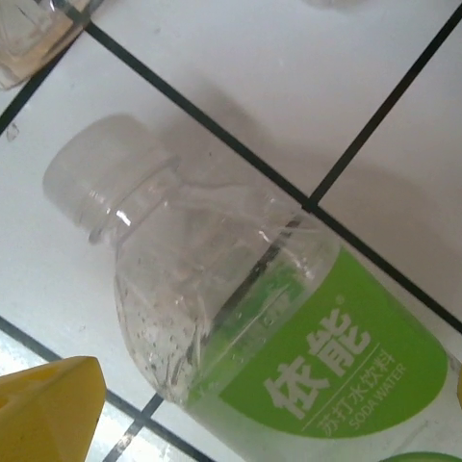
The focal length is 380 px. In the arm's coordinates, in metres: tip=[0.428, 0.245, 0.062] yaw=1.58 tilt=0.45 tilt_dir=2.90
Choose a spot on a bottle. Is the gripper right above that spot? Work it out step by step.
Bottle: pixel (12, 36)
Going straight down, the gripper lands at: (263, 325)
Offset right in the picture ≈ -0.082 m
Offset up in the picture ≈ 0.101 m
Picture right, in the arm's axes = (cos(yaw), sin(yaw)) = (cos(1.58), sin(1.58)) = (-0.009, 1.000)
Picture up, in the arm's axes = (-sin(yaw), cos(yaw)) = (-1.000, -0.009)
Move = offset right · picture right + offset up · picture up = -0.082 · (-0.009, 1.000) + 0.101 · (-1.000, -0.009) = (-0.100, -0.083) m
New position = tip + move = (0.428, 0.245) + (-0.100, -0.083) = (0.328, 0.162) m
Distance to move = √((-0.100)² + (-0.083)²) = 0.130 m
Lined up (within 0.02 m)? 0.130 ≥ 0.02, so no
